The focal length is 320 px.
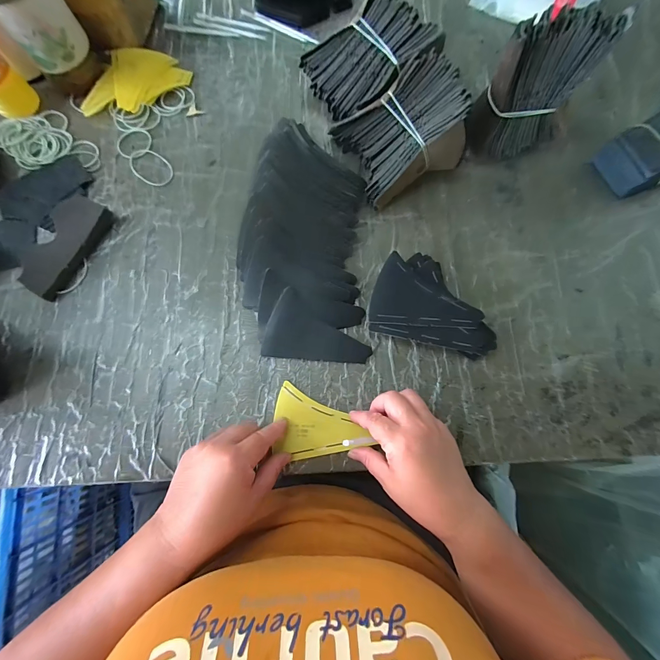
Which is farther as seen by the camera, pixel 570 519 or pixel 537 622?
pixel 570 519

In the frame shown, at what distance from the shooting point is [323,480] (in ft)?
1.260

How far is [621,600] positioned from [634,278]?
1.798 feet

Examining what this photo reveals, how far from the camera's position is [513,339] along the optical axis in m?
0.374

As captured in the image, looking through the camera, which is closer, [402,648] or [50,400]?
[402,648]

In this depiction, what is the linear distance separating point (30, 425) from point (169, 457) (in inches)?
6.20

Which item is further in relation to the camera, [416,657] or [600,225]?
[600,225]

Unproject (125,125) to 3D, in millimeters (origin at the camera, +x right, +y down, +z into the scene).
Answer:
(-277, -277, 427)

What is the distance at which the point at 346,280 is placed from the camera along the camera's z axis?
384 millimetres

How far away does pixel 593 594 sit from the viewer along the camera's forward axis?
0.572 meters

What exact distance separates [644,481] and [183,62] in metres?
0.943

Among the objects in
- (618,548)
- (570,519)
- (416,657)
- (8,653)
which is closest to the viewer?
(416,657)

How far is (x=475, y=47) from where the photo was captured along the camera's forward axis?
1.531ft

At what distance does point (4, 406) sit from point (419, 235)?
1.696 ft

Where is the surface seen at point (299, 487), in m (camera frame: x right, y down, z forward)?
(-0.036, 0.188, 0.374)

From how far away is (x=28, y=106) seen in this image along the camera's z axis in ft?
1.400

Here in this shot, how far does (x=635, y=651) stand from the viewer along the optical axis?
0.508m

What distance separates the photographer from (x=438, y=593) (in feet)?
0.788

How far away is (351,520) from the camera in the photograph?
1.120 feet

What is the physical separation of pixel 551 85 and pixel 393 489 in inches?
18.38

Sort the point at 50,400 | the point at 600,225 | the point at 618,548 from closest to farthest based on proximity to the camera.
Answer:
1. the point at 50,400
2. the point at 600,225
3. the point at 618,548

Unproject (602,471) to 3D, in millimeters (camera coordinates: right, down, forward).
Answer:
(483, 250, 560)

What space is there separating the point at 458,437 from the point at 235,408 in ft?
0.817
